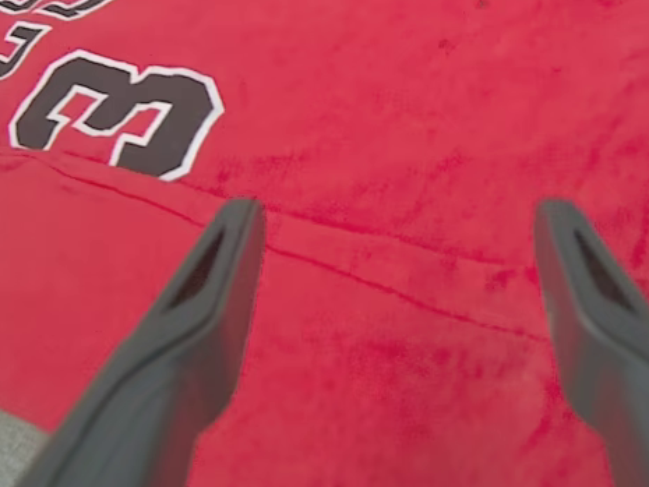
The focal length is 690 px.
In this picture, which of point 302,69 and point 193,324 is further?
point 302,69

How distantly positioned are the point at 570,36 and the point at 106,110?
5.93 inches

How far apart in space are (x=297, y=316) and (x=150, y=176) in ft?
0.228

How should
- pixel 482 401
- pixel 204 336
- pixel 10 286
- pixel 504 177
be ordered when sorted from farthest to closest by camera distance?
pixel 10 286 > pixel 504 177 > pixel 482 401 > pixel 204 336

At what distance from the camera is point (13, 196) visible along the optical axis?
0.220 m

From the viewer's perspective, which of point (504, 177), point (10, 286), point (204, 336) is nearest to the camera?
point (204, 336)

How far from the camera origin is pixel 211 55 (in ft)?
0.744

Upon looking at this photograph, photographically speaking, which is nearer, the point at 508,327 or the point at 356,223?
the point at 508,327

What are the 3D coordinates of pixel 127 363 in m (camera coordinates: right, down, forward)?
(-0.022, 0.013, 0.080)

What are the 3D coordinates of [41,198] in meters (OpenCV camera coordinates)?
(-0.086, -0.014, 0.215)

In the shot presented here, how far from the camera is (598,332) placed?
0.078 m

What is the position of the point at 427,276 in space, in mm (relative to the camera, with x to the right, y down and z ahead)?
(24, 8, 162)

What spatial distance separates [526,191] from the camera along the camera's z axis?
0.164 m

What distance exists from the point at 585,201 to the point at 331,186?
6.7 centimetres

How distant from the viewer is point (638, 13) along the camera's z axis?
0.176m

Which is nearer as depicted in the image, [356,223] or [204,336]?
[204,336]

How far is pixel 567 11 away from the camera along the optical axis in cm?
18.5

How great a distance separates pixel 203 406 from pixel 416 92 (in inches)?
5.05

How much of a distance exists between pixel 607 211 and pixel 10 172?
0.597ft

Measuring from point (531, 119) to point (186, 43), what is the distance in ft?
0.408

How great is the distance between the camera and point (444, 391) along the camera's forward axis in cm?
14.9

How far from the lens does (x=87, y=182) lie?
21.3 cm

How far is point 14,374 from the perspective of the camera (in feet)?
0.643
